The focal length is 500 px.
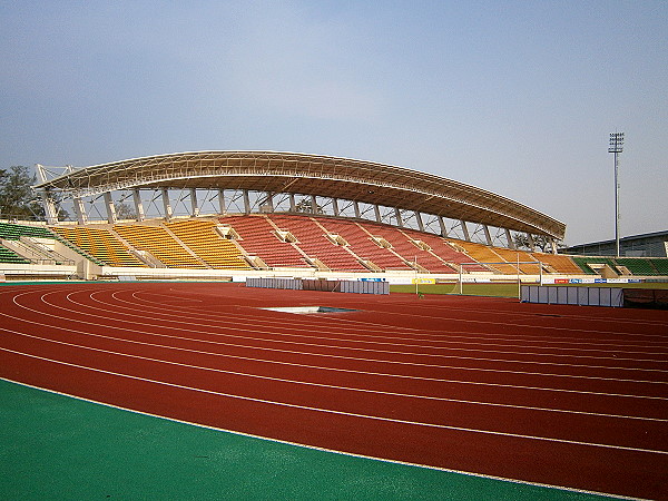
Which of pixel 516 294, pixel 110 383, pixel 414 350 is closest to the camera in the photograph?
pixel 110 383

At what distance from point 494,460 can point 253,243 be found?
46.3 meters

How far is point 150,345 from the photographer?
9789mm

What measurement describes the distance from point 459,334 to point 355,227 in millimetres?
45549

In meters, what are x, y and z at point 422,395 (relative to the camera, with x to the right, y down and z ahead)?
(1.14, 1.88, 6.40)

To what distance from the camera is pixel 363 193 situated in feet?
183

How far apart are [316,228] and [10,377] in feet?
157

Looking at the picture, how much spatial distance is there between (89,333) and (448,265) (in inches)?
1852

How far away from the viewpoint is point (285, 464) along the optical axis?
4.07 meters

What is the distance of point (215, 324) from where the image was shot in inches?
531

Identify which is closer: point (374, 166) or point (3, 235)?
point (3, 235)

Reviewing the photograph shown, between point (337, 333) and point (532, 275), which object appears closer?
point (337, 333)

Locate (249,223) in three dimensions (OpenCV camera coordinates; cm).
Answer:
(-892, -289, 5256)

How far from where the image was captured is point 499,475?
394cm

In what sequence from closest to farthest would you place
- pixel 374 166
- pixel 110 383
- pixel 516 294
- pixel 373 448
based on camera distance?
pixel 373 448 < pixel 110 383 < pixel 516 294 < pixel 374 166

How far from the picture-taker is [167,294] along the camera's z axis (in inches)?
992

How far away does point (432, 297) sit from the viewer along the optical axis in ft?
92.9

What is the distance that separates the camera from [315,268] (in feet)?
154

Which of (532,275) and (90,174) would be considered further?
(532,275)

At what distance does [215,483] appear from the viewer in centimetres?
369

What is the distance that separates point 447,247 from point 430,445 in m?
57.1

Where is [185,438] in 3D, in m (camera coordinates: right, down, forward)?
(-1.40, 1.77, 4.68)

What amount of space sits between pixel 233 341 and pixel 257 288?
23918mm
